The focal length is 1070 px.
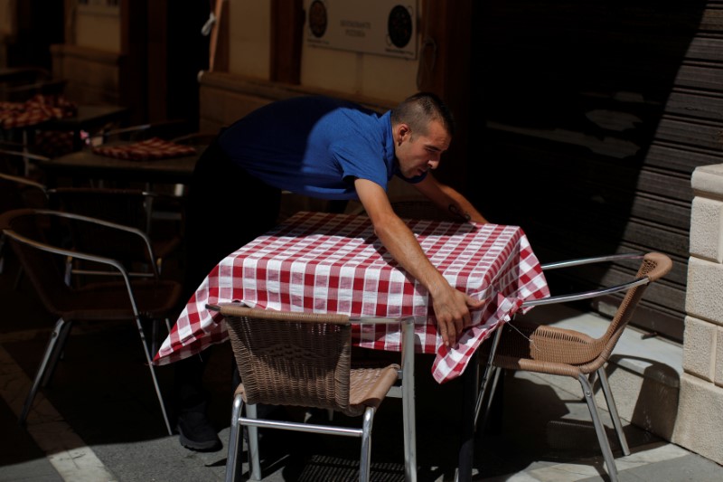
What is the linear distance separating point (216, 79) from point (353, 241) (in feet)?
18.7

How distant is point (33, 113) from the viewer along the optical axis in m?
8.34

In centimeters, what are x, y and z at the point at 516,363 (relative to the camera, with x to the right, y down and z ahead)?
(62, 49, 429)

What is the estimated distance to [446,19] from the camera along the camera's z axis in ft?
22.1

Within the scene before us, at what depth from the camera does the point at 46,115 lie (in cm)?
821

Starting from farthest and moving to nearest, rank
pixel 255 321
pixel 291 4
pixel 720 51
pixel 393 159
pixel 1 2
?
pixel 1 2 → pixel 291 4 → pixel 720 51 → pixel 393 159 → pixel 255 321

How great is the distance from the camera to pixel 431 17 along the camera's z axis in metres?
6.85

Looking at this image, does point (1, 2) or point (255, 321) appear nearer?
point (255, 321)

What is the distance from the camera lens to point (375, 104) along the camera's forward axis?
7520 mm

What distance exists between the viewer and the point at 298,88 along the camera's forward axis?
27.9 feet

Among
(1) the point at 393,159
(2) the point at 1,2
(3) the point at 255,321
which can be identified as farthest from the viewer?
(2) the point at 1,2

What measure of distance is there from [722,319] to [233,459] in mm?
2211

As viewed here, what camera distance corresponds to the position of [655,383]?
16.2ft

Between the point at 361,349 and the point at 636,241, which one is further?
the point at 636,241

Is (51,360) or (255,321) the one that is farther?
(51,360)

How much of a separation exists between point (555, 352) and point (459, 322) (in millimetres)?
1033

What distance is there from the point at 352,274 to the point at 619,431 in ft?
5.36

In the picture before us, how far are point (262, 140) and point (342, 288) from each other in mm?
875

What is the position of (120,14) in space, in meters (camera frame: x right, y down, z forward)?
(-2.70, -2.53, 11.98)

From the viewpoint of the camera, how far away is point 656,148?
18.2ft

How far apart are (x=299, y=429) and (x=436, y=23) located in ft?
12.6

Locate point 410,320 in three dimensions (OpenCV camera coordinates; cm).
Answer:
(17, 27, 364)

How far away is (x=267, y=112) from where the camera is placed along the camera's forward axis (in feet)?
14.6
